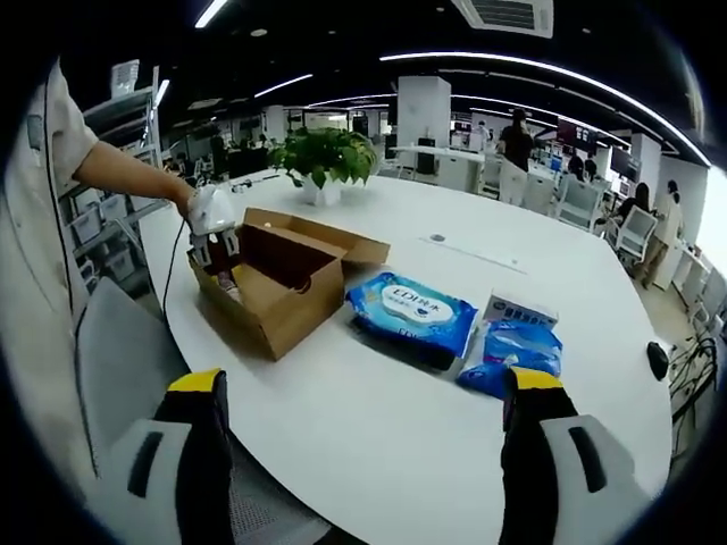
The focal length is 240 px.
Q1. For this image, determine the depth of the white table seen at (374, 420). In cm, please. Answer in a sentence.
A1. It's 22.9 cm away.

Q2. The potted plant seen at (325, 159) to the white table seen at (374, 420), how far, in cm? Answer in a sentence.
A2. The distance is about 73.0 cm.

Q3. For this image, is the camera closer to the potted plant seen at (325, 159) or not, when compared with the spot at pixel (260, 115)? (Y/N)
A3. Y

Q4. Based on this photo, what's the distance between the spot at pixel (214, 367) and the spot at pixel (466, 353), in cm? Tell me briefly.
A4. ~36.1 cm

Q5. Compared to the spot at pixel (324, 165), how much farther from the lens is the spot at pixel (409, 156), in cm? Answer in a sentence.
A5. It's 359.4 cm farther away.

